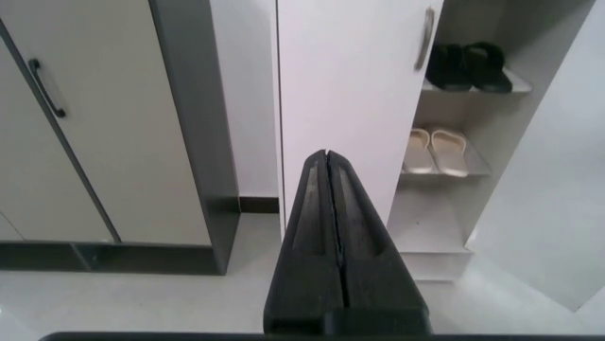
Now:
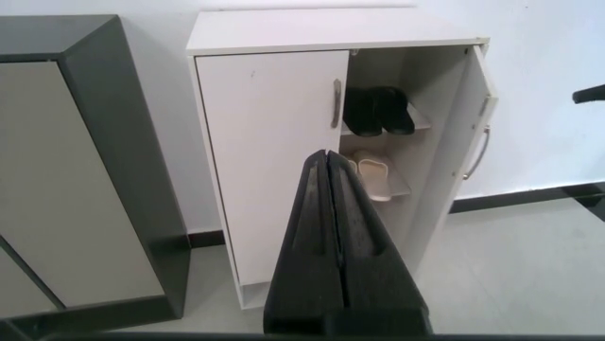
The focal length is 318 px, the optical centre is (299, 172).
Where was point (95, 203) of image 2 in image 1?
[159, 131]
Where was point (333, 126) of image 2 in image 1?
[416, 69]
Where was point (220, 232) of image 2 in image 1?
[275, 199]
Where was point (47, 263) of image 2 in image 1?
[111, 192]
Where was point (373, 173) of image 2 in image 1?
[447, 148]
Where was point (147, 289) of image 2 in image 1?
[197, 239]
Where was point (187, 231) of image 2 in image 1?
[239, 193]
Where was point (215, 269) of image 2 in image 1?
[262, 235]
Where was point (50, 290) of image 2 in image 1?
[110, 221]
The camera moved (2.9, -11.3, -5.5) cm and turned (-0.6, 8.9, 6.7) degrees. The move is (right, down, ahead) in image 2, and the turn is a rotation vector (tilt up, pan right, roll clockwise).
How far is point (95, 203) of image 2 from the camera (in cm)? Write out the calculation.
In image 1: (159, 131)
Lens distortion: small
Corrected for the turn = (159, 131) rotated by (0.6, -8.9, -6.7) degrees = (90, 145)
Disparity in y = 145 - 203 = -58 px
Pixels from centre = 145 - 172 = -27 px
Depth = (focal length * move down - pixels from centre * move ahead) / disparity = (318 * (-11.3) - (-27) * (-5.5)) / (-58) = (-3593.4 - 148.5) / (-58) = -3741.9 / (-58) = 64.5 cm
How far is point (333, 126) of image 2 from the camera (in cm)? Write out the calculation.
In image 1: (416, 69)
Lens distortion: small
Corrected for the turn = (416, 69) rotated by (0.6, -8.9, -6.7) degrees = (351, 60)
Disparity in y = 60 - 126 = -66 px
Pixels from centre = 60 - 172 = -112 px
Depth = (focal length * move down - pixels from centre * move ahead) / disparity = (318 * (-11.3) - (-112) * (-5.5)) / (-66) = (-3593.4 - 616) / (-66) = -4209.4 / (-66) = 63.8 cm
